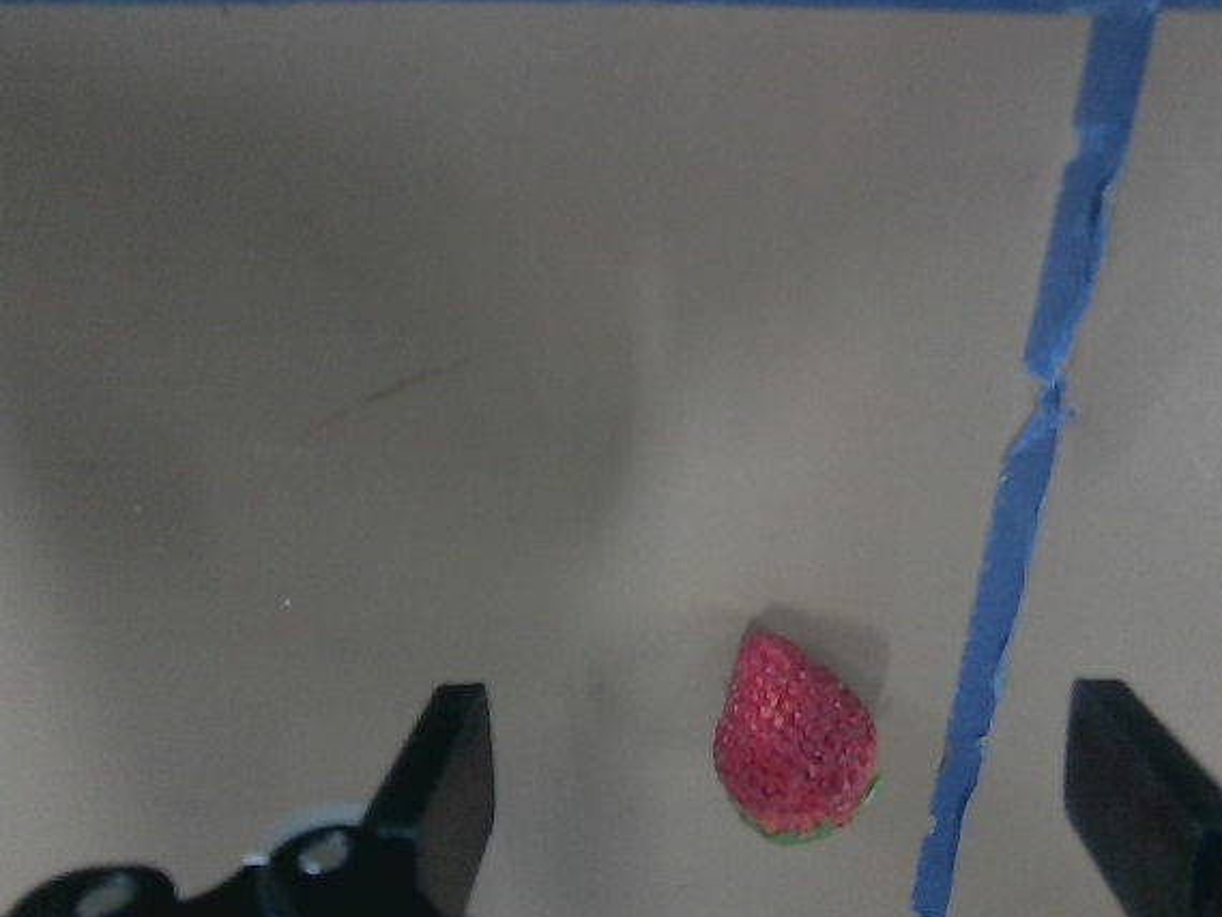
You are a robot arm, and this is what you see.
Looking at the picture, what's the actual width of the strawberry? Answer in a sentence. The physical width of the strawberry comes out to 31 mm.
